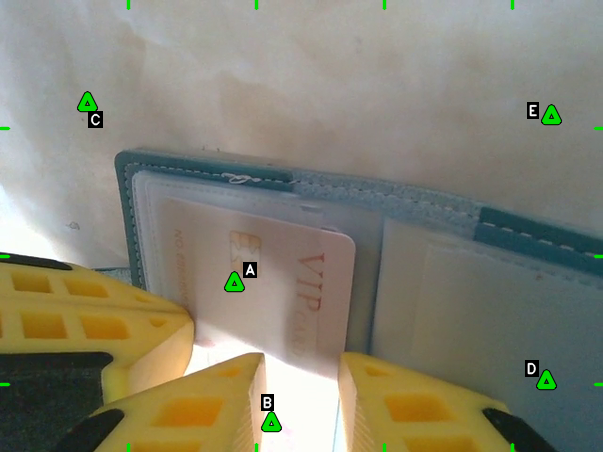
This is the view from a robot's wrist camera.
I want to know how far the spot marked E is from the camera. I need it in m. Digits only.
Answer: 0.064
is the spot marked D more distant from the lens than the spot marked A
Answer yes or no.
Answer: no
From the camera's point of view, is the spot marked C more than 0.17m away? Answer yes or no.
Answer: no
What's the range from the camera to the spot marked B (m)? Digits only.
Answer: 0.108
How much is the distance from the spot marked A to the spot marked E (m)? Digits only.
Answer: 0.078
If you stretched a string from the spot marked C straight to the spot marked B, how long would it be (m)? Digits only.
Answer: 0.111
